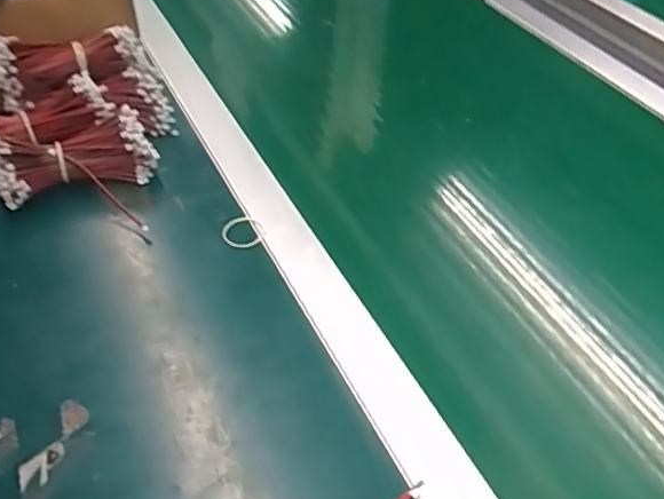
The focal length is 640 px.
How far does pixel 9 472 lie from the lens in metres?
0.36

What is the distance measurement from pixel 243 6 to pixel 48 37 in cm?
119.6

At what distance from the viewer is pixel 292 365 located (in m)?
0.41

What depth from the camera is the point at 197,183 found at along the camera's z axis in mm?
543

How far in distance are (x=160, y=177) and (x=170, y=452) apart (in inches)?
10.03

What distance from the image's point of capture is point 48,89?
0.56 metres

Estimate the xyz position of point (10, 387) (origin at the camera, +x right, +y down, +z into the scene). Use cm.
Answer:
(-19.8, 8.5, 39.5)

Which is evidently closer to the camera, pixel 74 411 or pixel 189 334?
pixel 74 411

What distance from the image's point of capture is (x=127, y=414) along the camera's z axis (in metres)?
0.39

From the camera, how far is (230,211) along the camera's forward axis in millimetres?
518

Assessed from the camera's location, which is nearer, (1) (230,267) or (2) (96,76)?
(1) (230,267)

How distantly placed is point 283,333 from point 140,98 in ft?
0.92

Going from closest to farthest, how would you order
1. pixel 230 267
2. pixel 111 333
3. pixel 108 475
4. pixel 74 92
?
pixel 108 475 → pixel 111 333 → pixel 230 267 → pixel 74 92

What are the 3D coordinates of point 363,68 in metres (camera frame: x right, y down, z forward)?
(0.084, -0.488, 1.721)

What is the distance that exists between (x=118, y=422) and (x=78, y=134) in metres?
0.26

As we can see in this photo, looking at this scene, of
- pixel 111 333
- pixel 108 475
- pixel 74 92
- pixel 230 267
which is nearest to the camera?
pixel 108 475

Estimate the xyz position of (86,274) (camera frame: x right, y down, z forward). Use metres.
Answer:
(-0.180, 0.018, 0.468)

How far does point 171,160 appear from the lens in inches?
21.96

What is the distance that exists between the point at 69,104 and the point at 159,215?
12.3 cm

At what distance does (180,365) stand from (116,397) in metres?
0.04

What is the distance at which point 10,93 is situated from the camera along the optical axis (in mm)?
542

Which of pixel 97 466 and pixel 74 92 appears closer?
pixel 97 466

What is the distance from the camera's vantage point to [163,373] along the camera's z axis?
0.41 m
